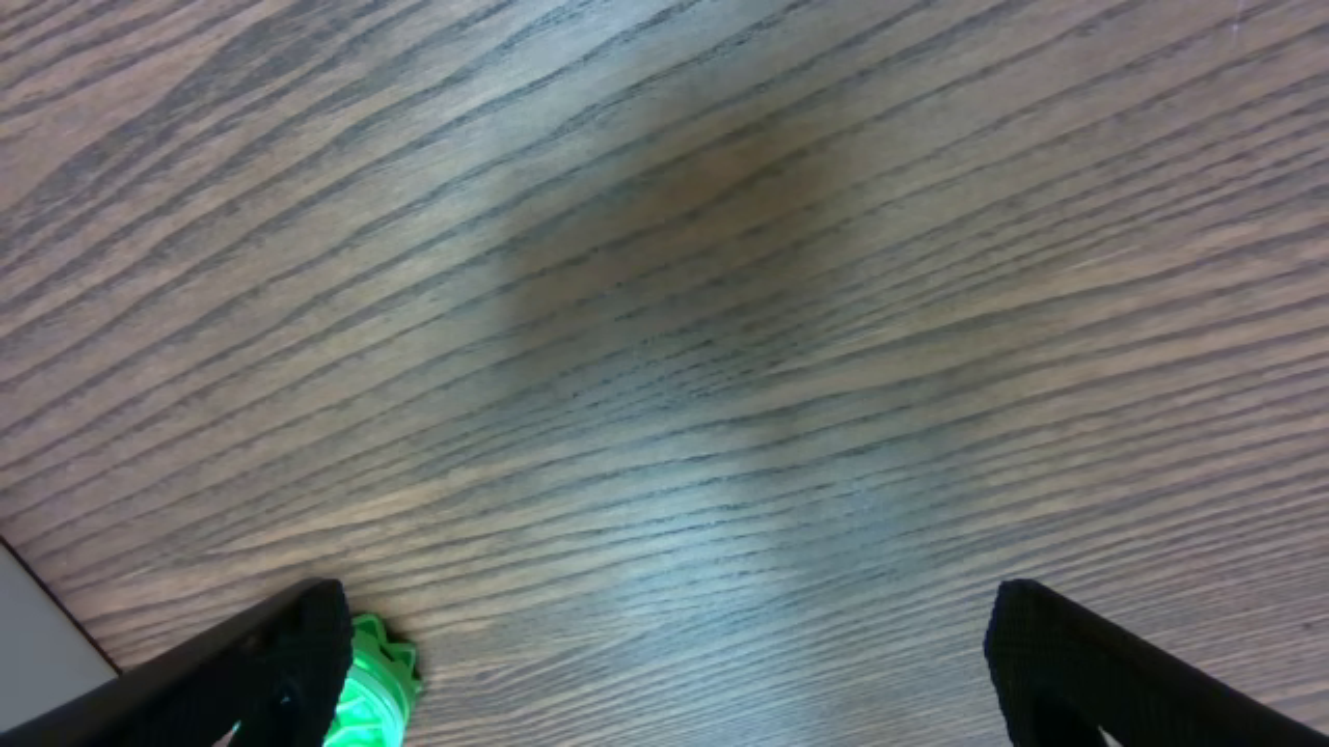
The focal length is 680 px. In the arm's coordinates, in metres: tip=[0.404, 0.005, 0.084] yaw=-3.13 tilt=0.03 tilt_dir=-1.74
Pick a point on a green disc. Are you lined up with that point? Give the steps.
Green disc: at (372, 687)
Going straight down, the gripper lands at: (658, 369)
Offset right in the picture ~ -0.083 m
Offset up in the picture ~ -0.095 m
Picture right, in the arm's axes = (cos(yaw), sin(yaw)) = (cos(-3.13), sin(-3.13)) = (-1.000, -0.012)
Picture up, in the arm's axes = (-sin(yaw), cos(yaw)) = (0.012, -1.000)
Move = offset right * picture right + offset up * picture up = -0.083 * (-1.000, -0.012) + (-0.095) * (0.012, -1.000) = (0.082, 0.096) m
New position = tip + move = (0.404, 0.005) + (0.082, 0.096) = (0.486, 0.101) m
Length of the move = sqrt(0.082**2 + 0.096**2) = 0.126 m
Lined up (within 0.02 m)? 0.126 >= 0.02, so no
